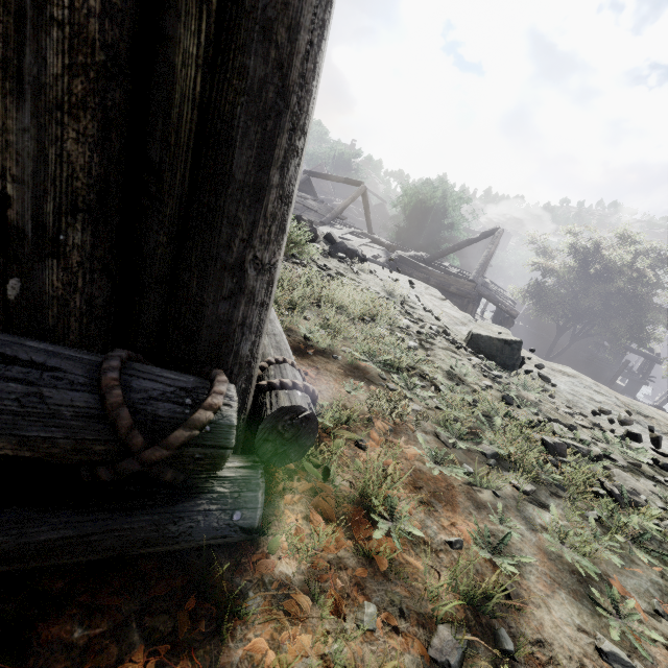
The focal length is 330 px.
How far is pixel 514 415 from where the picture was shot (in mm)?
2408

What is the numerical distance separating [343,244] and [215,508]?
274 inches

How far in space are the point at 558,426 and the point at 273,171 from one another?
279cm

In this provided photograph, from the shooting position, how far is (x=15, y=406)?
599 millimetres

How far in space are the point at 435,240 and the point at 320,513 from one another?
115 ft

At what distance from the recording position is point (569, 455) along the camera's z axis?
2141mm

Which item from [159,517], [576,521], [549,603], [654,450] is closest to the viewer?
[159,517]

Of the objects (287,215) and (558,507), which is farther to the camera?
(558,507)

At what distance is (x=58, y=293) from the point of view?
783 mm

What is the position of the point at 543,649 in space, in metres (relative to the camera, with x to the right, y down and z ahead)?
(0.66, 1.00, 1.06)

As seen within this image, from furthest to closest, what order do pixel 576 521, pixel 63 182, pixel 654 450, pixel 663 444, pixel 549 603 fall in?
pixel 663 444
pixel 654 450
pixel 576 521
pixel 549 603
pixel 63 182

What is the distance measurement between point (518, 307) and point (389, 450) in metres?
48.4

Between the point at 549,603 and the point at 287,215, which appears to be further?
the point at 549,603

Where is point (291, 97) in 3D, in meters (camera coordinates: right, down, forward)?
(-0.10, -0.54, 0.76)

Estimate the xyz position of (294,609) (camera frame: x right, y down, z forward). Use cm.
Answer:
(-11, 74, 90)

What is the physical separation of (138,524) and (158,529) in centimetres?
5

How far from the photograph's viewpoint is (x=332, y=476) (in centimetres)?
142

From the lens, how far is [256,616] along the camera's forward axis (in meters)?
0.89

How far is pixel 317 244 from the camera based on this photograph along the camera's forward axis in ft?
23.3

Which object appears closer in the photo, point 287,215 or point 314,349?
point 287,215

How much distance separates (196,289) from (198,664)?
88 centimetres

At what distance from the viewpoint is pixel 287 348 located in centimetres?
160

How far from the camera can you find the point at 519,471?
1809mm
